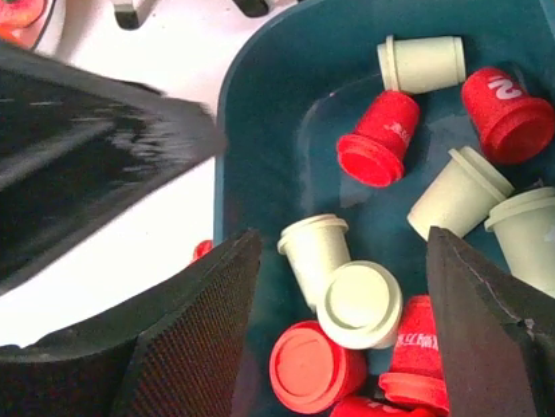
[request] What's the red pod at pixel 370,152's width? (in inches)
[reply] roughly 1.2in
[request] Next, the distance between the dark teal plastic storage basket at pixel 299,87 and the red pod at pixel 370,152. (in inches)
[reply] roughly 2.9in
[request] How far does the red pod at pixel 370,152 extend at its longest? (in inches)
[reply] roughly 2.0in
